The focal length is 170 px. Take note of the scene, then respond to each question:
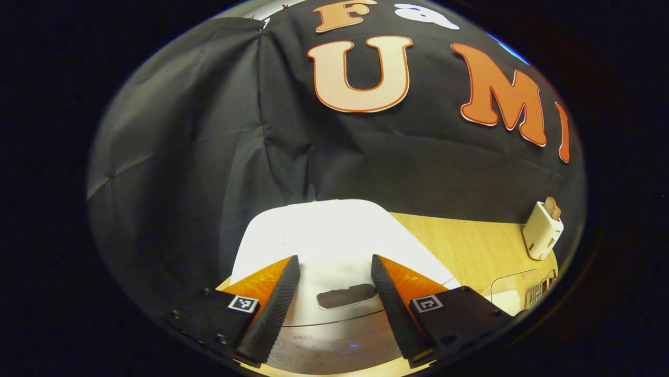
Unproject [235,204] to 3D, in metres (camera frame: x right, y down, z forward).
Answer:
(-0.295, 0.045, 0.447)

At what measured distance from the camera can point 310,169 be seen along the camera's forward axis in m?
0.406

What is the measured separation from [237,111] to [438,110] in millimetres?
513

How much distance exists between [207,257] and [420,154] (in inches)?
24.81

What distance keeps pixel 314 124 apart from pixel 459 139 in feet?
0.956

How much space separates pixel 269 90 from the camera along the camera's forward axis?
14.00 inches

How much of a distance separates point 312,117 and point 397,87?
20.0 centimetres

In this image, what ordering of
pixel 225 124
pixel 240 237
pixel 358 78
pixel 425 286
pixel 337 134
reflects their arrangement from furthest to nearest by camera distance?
pixel 240 237 → pixel 225 124 → pixel 337 134 → pixel 358 78 → pixel 425 286

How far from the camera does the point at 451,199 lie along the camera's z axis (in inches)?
9.84

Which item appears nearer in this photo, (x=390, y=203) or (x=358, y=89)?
(x=358, y=89)

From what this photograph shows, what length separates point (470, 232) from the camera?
0.818 ft

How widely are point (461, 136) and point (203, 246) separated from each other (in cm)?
67.9

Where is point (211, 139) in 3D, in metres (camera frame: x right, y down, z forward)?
(-0.343, -0.166, 0.359)

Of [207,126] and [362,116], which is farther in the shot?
[207,126]

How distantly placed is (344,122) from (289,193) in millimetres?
277

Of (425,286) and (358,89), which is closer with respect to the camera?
(425,286)

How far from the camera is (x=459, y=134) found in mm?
196

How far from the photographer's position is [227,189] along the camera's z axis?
0.423m

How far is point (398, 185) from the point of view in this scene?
294mm

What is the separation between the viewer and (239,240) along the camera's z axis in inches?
18.09

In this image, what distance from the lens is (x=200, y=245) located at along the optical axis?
0.354 meters

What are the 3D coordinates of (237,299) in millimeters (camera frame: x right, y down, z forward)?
(-56, 72, 66)

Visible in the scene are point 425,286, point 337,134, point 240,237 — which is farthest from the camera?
point 240,237
